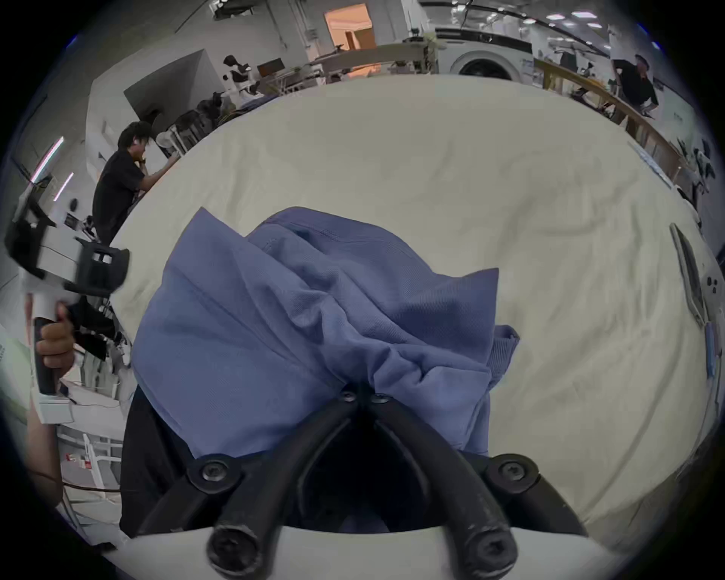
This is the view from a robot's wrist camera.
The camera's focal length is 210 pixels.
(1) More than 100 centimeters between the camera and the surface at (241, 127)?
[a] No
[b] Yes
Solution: a
